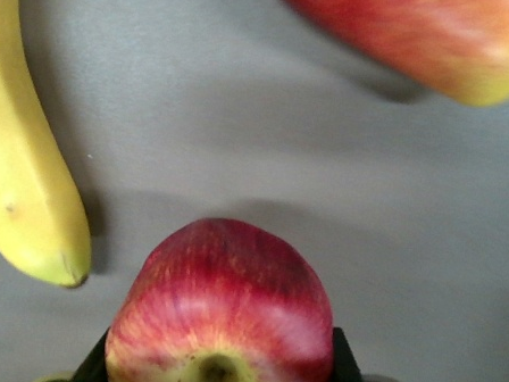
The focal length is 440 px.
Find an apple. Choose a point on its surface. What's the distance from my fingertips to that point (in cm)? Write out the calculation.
Where the fingertips would meet: at (224, 360), depth: about 16.4 cm
Apple: at (219, 339), depth: about 11.4 cm
Forward = object depth - fingertip depth = 11.4 - 16.4 = -5.0 cm
Right of the fingertips: about 0.2 cm
Down from the fingertips: about -2.4 cm
Total distance = sqrt(forward^2 + right^2 + down^2) = sqrt((-5.0)^2 + 0.2^2 + (-2.4)^2) = 5.5 cm
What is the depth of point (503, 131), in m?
0.187
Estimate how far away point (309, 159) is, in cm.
19.1
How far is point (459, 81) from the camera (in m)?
0.147
